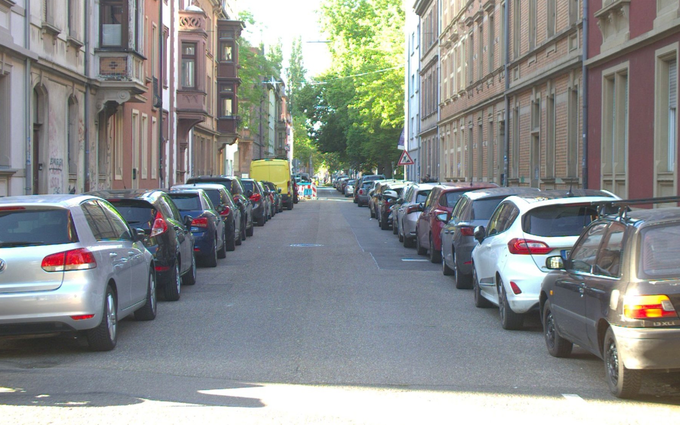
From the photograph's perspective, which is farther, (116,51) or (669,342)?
(116,51)

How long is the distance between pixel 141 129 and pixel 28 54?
51.1 feet

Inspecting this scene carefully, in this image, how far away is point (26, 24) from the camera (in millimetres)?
26483

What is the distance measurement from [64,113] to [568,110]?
12.2m

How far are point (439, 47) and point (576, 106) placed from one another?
1719 inches

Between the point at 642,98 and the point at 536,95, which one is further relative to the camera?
the point at 536,95

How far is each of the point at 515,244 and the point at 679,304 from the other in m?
4.88

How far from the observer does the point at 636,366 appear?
30.8 ft

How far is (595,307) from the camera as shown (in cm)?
1017

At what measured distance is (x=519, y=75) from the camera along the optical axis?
4056 cm

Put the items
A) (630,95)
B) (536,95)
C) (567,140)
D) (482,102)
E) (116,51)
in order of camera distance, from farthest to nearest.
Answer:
(482,102) → (536,95) → (116,51) → (567,140) → (630,95)

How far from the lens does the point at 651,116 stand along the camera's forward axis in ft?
78.3

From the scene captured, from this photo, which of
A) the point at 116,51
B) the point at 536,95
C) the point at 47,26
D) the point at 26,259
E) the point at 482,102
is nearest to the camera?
the point at 26,259

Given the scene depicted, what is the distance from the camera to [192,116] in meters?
55.2

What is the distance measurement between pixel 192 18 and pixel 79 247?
44050mm

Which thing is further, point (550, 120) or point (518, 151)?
point (518, 151)

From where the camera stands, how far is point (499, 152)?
4580cm

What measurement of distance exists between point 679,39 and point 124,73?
17584 millimetres

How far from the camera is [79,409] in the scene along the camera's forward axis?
29.6 ft

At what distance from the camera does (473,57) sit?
54.6 meters

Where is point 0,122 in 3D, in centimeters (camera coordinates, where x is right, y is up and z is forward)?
(-635, 167, 2447)

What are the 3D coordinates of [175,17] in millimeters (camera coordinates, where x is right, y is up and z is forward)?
(-6406, 7546, 50883)

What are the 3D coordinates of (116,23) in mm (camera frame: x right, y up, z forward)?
(-6065, 5102, 35346)
